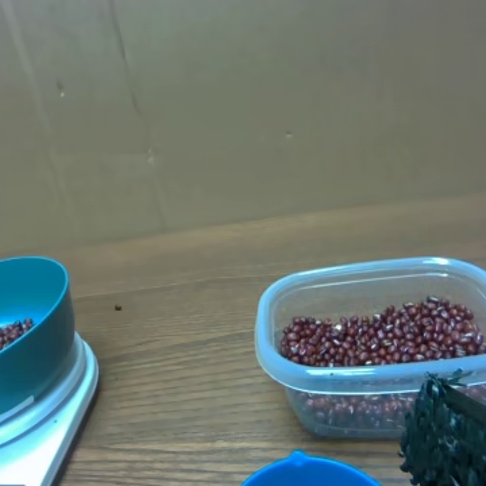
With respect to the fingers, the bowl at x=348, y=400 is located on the right.
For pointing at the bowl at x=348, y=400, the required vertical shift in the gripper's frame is down.
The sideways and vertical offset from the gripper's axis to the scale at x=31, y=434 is 12.3 cm to the left and 18.3 cm down.
